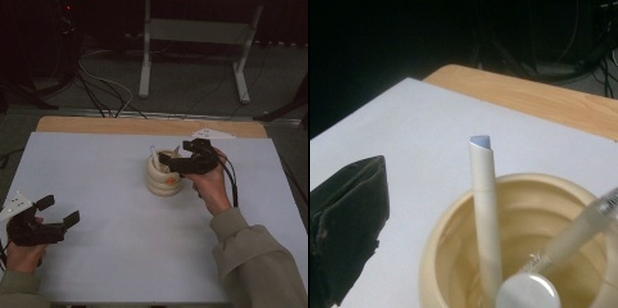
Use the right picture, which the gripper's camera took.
Input: Of the holder @ x=612, y=256 and the point at x=438, y=44, which sits deeper in the scene? Format: JSON
Output: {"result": "point at x=438, y=44"}
Input: From this vantage point, how far off is the white pen @ x=485, y=212 in inches? Format: JSON
Output: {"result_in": 5.7}
Input: Depth check: is the point at x=358, y=75 in front of the point at x=558, y=109 from the camera's point of view? Format: JSON
Output: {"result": false}
Input: Determine whether the point at x=617, y=60 is located at a distance greater than 28 inches from the camera. Format: JSON
Output: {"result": true}
Input: Assess if the point at x=387, y=283 is at a larger distance from the camera than the point at x=598, y=71. Format: JSON
Output: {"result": false}
Input: In three-dimensional space, how far apart are the point at x=558, y=109 and the white pen @ x=485, y=212 in inches? Format: JSON
Output: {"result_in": 11.0}
